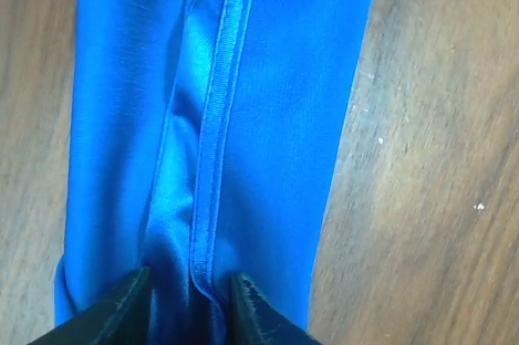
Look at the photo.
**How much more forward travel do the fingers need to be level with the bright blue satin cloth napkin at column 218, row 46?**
0.040 m.

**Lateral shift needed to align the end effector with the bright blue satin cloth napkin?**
0.010 m to the right.

